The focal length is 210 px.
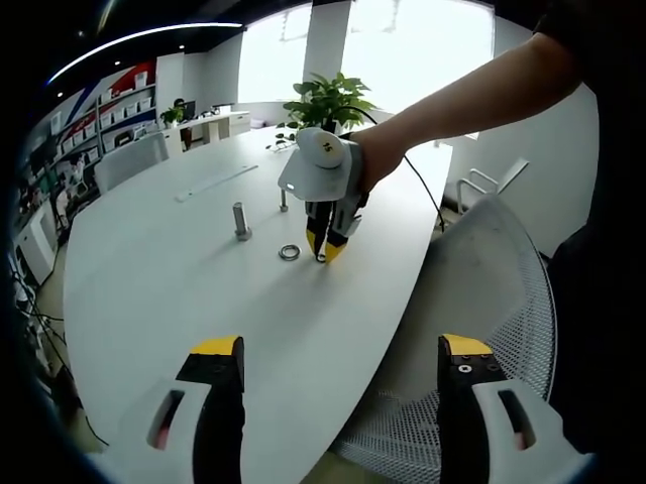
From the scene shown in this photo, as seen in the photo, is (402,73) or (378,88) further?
(378,88)

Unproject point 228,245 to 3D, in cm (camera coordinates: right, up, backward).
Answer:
(-19.2, 0.0, -34.7)

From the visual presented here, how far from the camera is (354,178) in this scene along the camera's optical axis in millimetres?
232

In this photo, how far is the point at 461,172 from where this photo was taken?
207.9 centimetres

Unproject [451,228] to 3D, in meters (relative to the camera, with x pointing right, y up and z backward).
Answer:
(0.242, 0.036, -0.400)

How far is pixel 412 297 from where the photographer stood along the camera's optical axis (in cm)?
31.4

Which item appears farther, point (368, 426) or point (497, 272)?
point (497, 272)

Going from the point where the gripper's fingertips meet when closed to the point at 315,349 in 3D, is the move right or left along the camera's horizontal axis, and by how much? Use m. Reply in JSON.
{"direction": "left", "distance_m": 0.027}

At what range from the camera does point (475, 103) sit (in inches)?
6.57

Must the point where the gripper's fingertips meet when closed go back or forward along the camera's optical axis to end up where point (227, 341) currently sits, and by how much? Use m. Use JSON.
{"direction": "back", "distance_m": 0.024}

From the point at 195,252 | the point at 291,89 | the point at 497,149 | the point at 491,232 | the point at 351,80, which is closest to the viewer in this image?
the point at 491,232

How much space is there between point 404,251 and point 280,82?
12.718 feet

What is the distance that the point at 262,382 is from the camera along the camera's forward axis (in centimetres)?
18.7

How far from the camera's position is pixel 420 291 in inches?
12.72

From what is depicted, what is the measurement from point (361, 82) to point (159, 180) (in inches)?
36.49

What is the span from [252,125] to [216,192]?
152.43 inches

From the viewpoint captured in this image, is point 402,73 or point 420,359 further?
point 402,73

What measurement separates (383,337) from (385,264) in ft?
0.437

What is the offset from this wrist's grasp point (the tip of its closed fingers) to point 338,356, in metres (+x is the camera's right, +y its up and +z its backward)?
(0.000, -0.070, -0.108)

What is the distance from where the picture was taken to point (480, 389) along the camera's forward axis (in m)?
0.052

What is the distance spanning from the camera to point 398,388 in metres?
0.195

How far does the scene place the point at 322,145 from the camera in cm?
17.5

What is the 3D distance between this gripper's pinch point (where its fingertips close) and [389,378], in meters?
0.144

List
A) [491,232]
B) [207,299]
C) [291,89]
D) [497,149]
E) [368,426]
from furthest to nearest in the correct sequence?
1. [291,89]
2. [497,149]
3. [491,232]
4. [207,299]
5. [368,426]

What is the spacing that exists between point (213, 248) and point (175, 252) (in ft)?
0.279

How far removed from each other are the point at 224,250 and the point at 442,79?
2676 mm

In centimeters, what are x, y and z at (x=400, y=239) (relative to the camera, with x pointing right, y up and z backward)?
(12.6, 1.2, -40.6)
